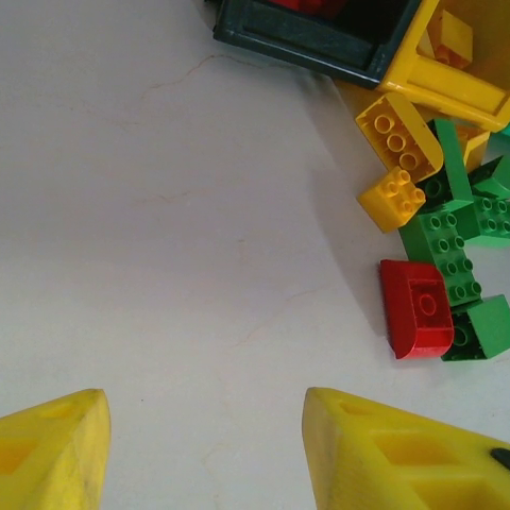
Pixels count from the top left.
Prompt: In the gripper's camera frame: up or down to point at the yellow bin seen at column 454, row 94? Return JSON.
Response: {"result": "up"}

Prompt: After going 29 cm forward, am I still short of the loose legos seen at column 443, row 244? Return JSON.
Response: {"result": false}

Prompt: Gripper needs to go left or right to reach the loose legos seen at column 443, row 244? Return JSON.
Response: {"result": "right"}

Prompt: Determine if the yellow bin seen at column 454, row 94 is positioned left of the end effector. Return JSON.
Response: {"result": false}

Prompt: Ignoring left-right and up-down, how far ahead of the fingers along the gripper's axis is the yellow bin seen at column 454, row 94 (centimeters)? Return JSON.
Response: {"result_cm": 25.1}

